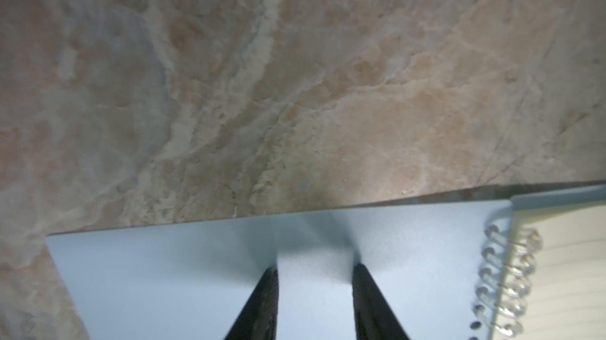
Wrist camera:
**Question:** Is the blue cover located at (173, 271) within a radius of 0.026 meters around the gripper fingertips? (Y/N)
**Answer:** N

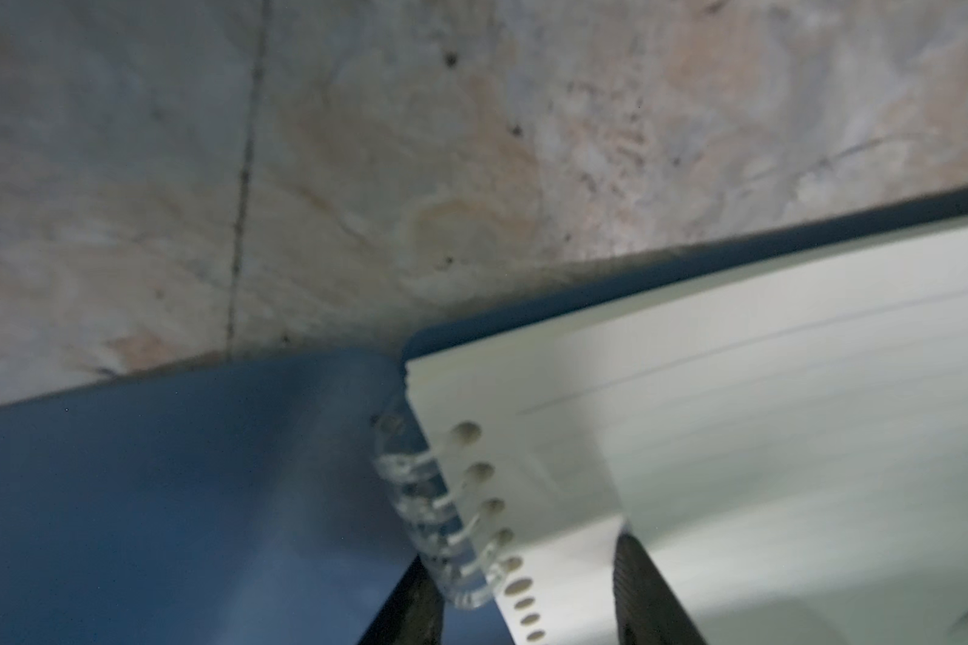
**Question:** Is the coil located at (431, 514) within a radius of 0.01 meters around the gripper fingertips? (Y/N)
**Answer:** N

